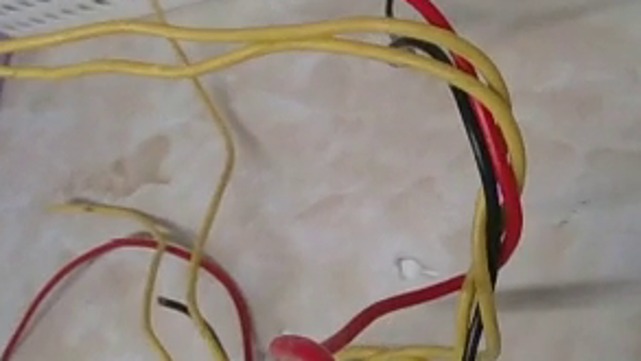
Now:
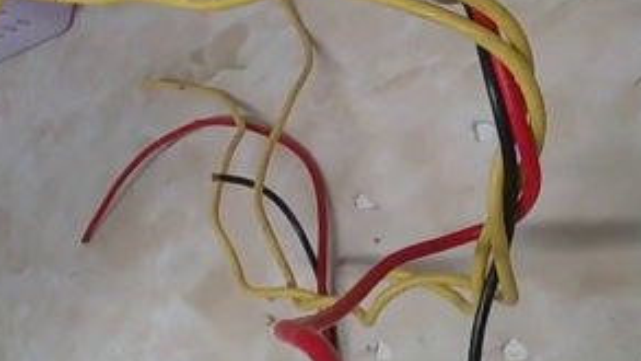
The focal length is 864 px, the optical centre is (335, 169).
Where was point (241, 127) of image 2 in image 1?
[161, 249]
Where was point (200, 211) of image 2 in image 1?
[122, 334]
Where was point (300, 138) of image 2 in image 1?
[223, 263]
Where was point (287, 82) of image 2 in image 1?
[210, 201]
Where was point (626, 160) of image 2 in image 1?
[550, 308]
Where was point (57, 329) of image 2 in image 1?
out of view
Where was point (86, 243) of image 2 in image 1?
out of view
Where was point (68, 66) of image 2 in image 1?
out of view
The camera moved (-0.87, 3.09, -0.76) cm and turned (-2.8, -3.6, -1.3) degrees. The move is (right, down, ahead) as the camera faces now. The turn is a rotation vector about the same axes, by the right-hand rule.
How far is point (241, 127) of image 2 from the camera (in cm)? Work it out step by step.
In image 1: (161, 249)
Lens distortion: small
Without the rotation = (161, 249) rotated by (2.8, 3.6, 1.3) degrees = (216, 203)
Shift in y = 203 − 127 = 76 px
Pixels from centre = 203 − 169 = 34 px
Depth = (focal length × move down − pixels from centre × move ahead) ÷ shift = (864 × 3.09 − 34 × (-0.76)) ÷ 76 = (2669.76 − (-25.84)) ÷ 76 = 2695.6 ÷ 76 = 35.5 cm
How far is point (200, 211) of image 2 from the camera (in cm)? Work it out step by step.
In image 1: (122, 334)
Lens distortion: small
Without the rotation = (122, 334) rotated by (2.8, 3.6, 1.3) degrees = (177, 285)
Shift in y = 285 − 211 = 74 px
Pixels from centre = 285 − 169 = 116 px
Depth = (focal length × move down − pixels from centre × move ahead) ÷ shift = (864 × 3.09 − 116 × (-0.76)) ÷ 74 = (2669.76 − (-88.16)) ÷ 74 = 2757.92 ÷ 74 = 37.3 cm
